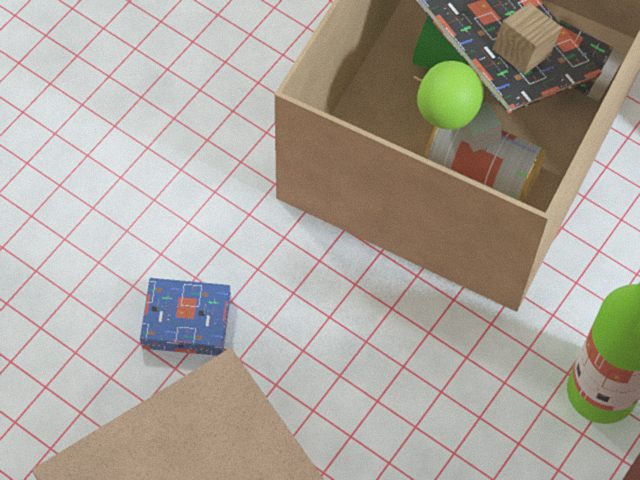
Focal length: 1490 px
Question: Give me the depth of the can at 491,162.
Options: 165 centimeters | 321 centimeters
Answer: 165 centimeters

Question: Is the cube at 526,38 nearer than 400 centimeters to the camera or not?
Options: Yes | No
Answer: Yes

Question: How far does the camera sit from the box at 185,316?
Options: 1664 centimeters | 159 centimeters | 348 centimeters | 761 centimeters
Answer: 159 centimeters

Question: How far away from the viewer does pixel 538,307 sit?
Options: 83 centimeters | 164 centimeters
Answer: 164 centimeters

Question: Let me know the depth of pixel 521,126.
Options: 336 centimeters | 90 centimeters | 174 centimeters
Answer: 174 centimeters

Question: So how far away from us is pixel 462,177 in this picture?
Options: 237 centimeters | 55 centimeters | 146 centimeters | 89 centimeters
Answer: 146 centimeters

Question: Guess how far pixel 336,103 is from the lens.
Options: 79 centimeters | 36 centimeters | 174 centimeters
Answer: 174 centimeters

